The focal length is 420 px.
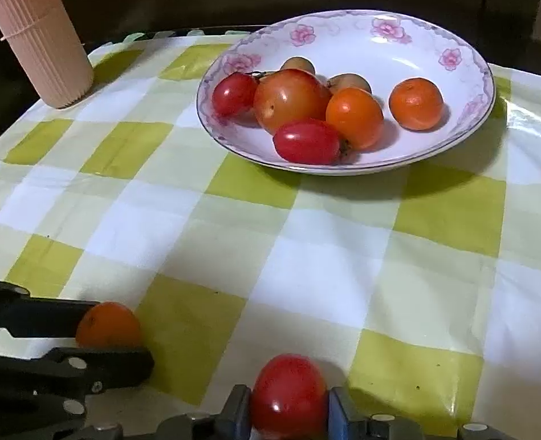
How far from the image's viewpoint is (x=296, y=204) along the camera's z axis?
0.775 feet

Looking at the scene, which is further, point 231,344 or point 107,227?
point 107,227

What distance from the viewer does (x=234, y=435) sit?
0.313 ft

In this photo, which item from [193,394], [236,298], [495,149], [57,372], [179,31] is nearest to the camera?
[57,372]

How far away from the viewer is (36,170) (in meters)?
0.315

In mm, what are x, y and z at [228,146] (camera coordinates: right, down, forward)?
(-23, -40, 227)

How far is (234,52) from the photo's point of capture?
0.980 ft

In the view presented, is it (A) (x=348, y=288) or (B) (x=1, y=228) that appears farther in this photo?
(B) (x=1, y=228)

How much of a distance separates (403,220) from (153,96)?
0.235m

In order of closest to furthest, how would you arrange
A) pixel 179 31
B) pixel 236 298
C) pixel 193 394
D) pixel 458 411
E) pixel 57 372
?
pixel 57 372 → pixel 458 411 → pixel 193 394 → pixel 236 298 → pixel 179 31

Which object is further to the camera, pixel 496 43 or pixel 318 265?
pixel 496 43

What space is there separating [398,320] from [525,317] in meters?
0.062

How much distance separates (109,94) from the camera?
36.3cm

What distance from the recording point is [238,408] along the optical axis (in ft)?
0.377

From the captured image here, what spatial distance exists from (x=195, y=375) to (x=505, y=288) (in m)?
0.153

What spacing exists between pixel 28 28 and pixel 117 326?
0.286 metres

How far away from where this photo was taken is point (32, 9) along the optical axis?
0.292 metres

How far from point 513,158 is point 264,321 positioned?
0.176 meters

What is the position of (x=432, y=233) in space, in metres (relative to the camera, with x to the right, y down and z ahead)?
(0.082, 0.005, 0.206)

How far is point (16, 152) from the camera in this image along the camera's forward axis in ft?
1.120

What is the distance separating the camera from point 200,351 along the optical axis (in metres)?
0.192

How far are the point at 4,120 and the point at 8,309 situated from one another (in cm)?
40.4

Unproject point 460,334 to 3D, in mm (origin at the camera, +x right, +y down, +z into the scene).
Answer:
(84, 48, 169)
